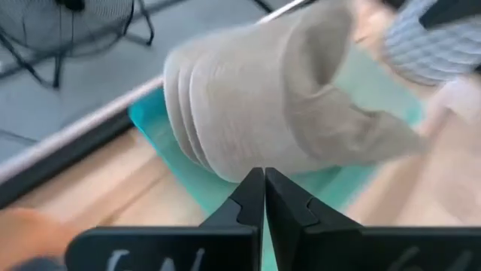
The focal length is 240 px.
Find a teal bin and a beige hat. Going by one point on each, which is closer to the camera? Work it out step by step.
Teal bin: pixel (333, 184), depth ≈ 27.0 cm
Beige hat: pixel (261, 112), depth ≈ 17.7 cm
Comparison: 17.7 < 27.0
Closer to the camera: beige hat
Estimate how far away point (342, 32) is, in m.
0.20
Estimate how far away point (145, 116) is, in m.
0.24
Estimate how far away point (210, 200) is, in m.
0.24
